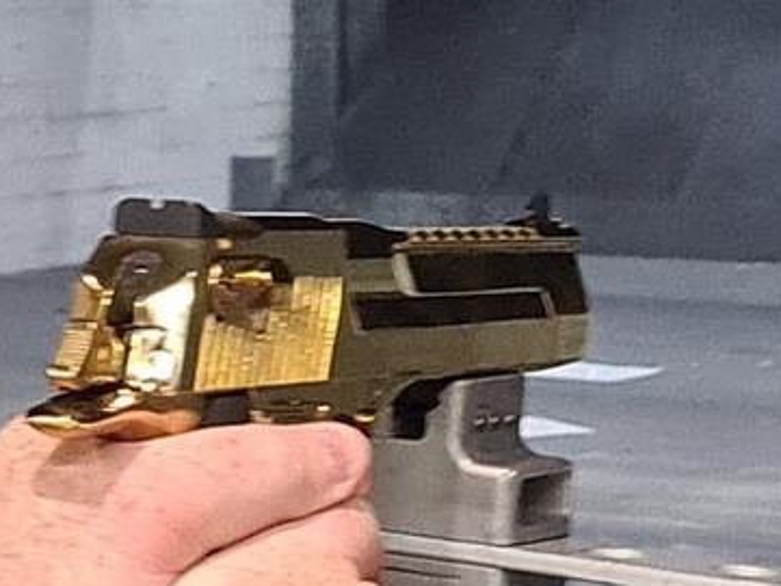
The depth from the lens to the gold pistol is 5.0 feet.
